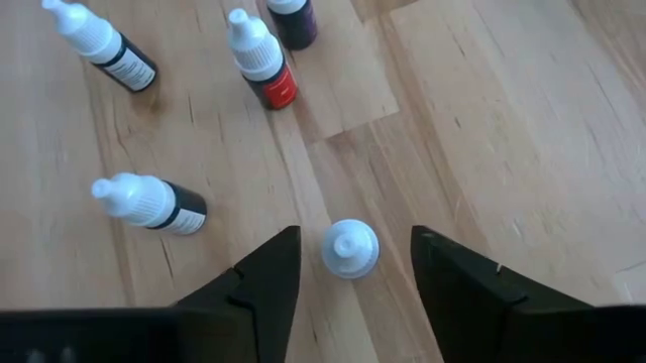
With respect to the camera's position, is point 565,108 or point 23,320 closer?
point 23,320

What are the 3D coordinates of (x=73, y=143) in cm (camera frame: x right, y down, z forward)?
(-12.3, -1.9, 15.8)

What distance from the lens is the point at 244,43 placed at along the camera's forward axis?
0.363ft

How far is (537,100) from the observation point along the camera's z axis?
135 mm

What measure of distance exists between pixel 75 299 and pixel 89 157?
64mm

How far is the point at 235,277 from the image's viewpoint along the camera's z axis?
0.227 feet

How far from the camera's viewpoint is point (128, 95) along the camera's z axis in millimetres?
161

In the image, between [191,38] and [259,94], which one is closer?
[259,94]

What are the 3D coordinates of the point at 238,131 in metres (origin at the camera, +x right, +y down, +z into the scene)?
(-0.039, -0.023, 0.148)

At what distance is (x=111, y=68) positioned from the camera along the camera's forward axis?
14.1cm

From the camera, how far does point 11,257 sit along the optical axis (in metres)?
0.146

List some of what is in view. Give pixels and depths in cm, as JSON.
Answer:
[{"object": "red label", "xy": [280, 90], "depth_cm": 13.5}]

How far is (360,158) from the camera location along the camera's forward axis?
138 millimetres

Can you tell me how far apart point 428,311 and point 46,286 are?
0.158 meters

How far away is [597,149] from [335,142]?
0.104 m

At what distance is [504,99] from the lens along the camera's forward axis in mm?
137

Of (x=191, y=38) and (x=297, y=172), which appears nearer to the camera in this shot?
(x=297, y=172)

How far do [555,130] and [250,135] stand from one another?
12.8cm
